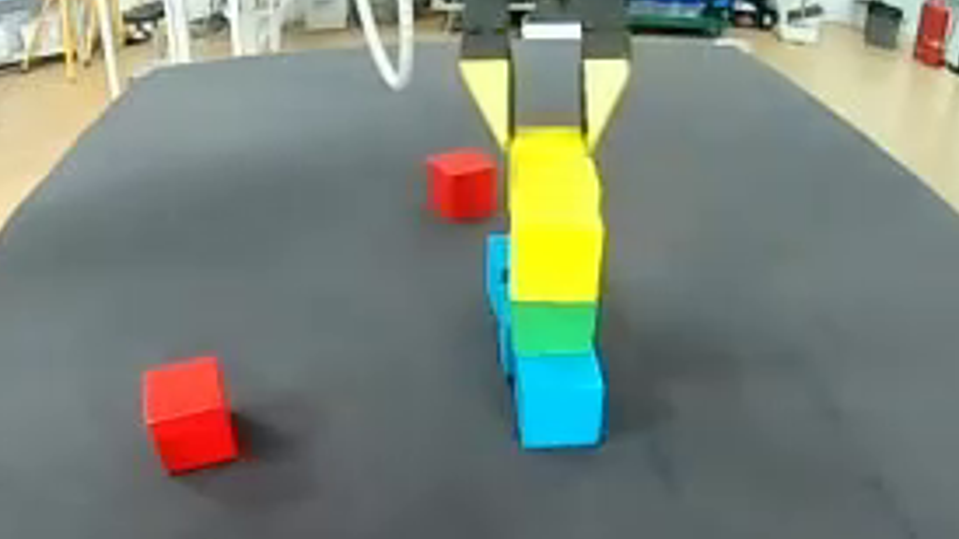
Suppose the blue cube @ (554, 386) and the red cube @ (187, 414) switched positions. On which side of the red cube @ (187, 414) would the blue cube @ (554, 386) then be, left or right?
Left

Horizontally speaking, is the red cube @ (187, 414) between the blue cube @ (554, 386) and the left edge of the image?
Yes

